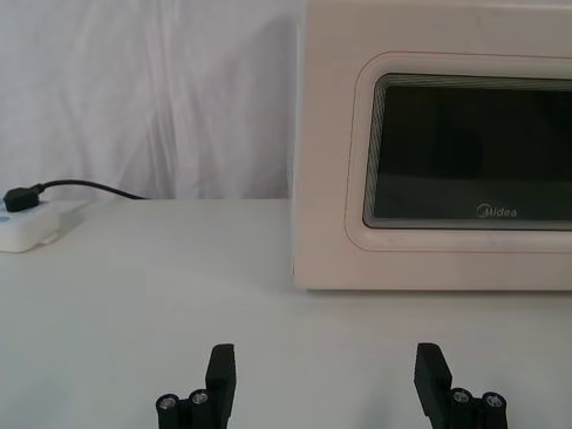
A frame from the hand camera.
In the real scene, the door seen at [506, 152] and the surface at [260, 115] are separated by 37 centimeters, point to point.
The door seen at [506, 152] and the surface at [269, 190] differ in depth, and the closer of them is the door seen at [506, 152].
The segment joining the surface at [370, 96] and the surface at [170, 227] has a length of 31 centimeters.
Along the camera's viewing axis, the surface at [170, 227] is 55 centimeters out.
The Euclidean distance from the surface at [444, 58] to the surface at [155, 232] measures 36 centimeters.
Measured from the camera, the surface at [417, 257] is 39 centimeters away.
